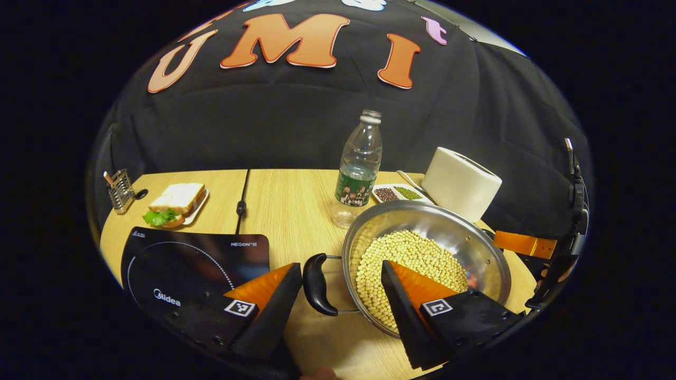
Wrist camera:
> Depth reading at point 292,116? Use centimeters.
43.9
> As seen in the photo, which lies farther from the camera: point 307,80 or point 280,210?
point 307,80
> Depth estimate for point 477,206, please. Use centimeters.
29.6
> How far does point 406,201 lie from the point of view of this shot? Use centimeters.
28.2
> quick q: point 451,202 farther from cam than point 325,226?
Yes
